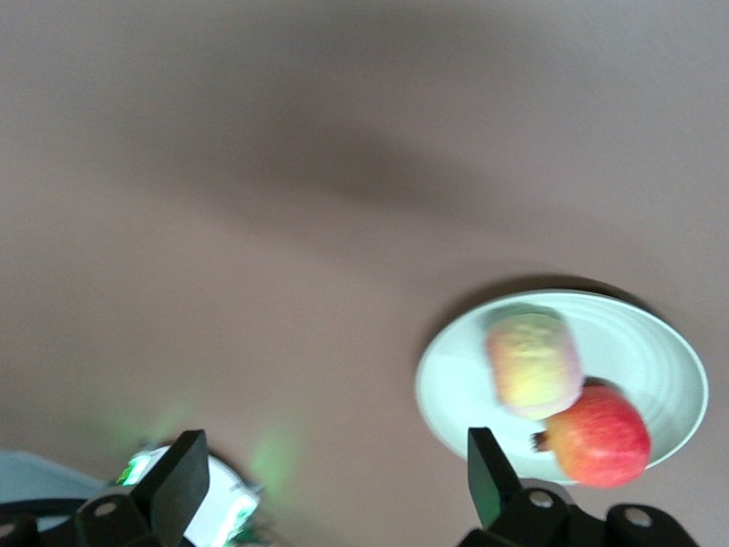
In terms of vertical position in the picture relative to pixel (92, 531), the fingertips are further up.
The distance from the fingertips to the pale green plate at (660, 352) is 0.305 m.
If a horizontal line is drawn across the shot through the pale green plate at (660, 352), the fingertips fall below it.
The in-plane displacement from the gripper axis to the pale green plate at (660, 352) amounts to 0.245 m right and 0.023 m down.
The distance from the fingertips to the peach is 0.194 m.
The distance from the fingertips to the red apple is 0.260 m.
